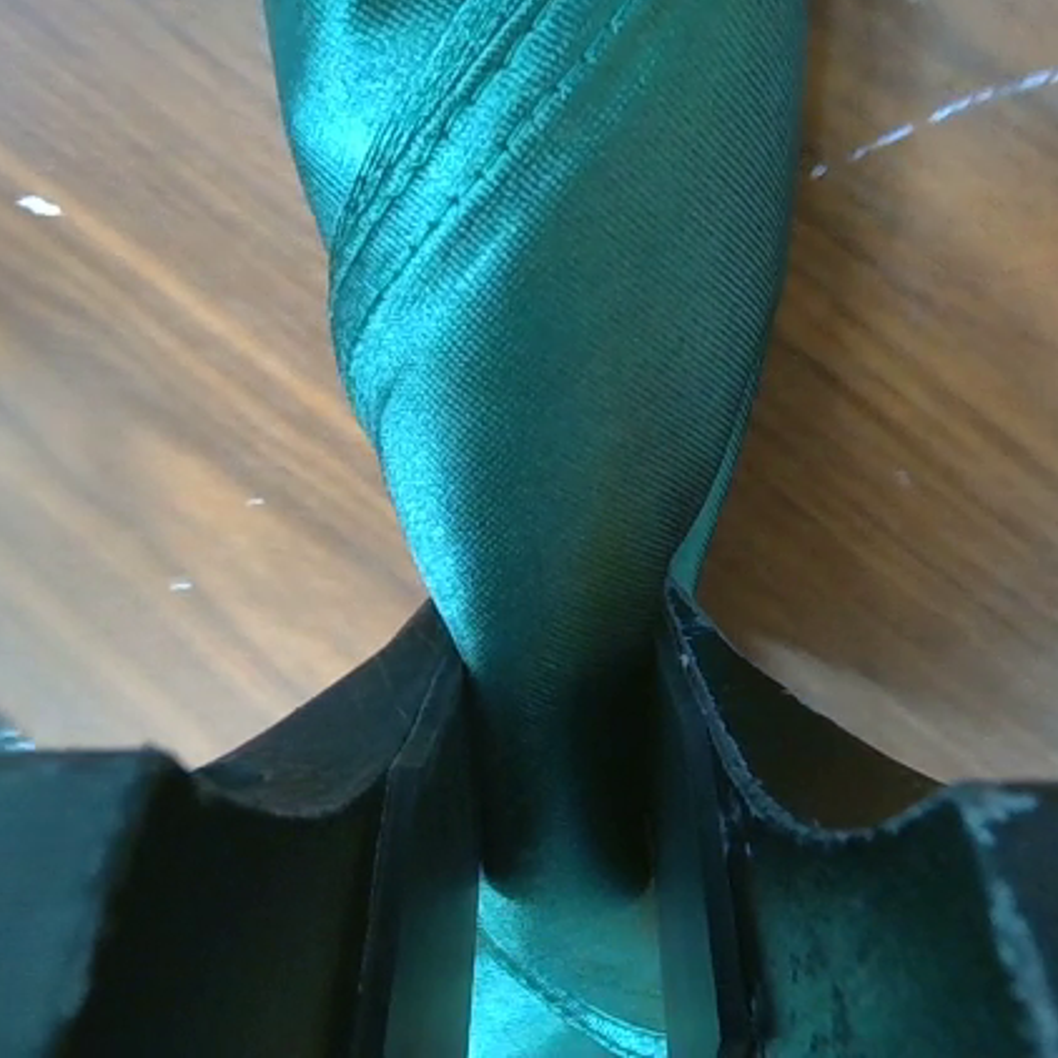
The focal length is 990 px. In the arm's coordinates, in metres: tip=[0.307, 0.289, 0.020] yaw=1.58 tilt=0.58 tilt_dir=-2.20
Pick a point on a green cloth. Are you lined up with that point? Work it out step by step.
Green cloth: pixel (537, 53)
Spot straight below the gripper: (594, 559)
Gap right in the picture ≈ 0.014 m (measured parallel to the ground, though from here the point appears left of the landing spot)
Gap up in the picture ≈ 0.080 m
Picture right, in the arm's axes = (cos(yaw), sin(yaw)) = (cos(1.58), sin(1.58)) = (-0.009, 1.000)
Picture up, in the arm's axes = (-sin(yaw), cos(yaw)) = (-1.000, -0.009)
Move = gap right × picture right + gap up × picture up = 0.014 × (-0.009, 1.000) + 0.080 × (-1.000, -0.009) = (-0.080, 0.013) m
New position = tip + move = (0.307, 0.289) + (-0.080, 0.013) = (0.227, 0.302) m
Distance to move = √((-0.080)² + 0.013²) = 0.081 m
Lined up (within 0.02 m)? 0.081 ≥ 0.02, so no
